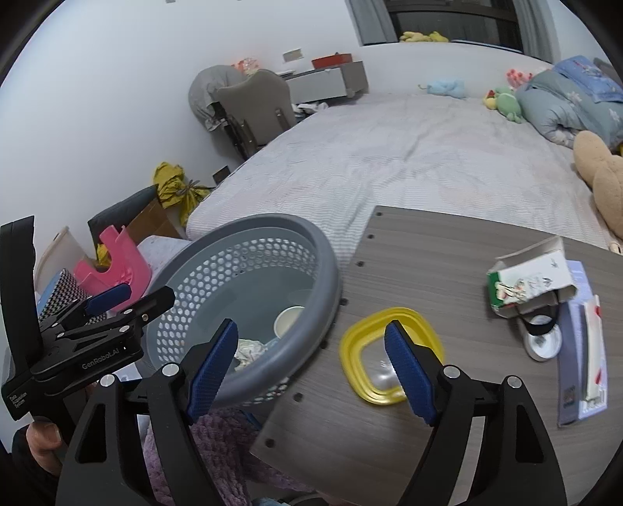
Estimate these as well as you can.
What distance is the basket at column 249, row 234 from the camera at?

34.5 centimeters

In this picture, how far from the camera is the wooden table at column 448, row 249?

22.3 centimeters

I need to know which of the spot at column 282, row 317 and the yellow-rimmed lid at column 372, row 361 is farther from the camera.

the spot at column 282, row 317

Which one is more in the foreground, the spot at column 218, row 243 or the spot at column 111, row 281?

the spot at column 218, row 243

Determine the additional camera distance of the spot at column 332, row 93 over the spot at column 345, row 169.

54.1 centimeters

Which one is closer to the lens, the spot at column 216, row 255 or the spot at column 370, row 418, in this image?

the spot at column 370, row 418

